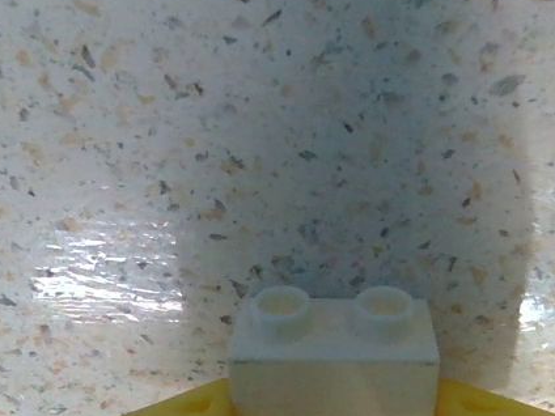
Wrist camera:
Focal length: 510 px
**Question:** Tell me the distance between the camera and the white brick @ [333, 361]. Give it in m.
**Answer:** 0.076 meters

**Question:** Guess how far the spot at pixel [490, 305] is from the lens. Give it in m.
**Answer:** 0.085 meters

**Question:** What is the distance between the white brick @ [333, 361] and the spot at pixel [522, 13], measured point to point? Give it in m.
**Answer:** 0.056 meters

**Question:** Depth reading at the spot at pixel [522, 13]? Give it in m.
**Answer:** 0.066 meters

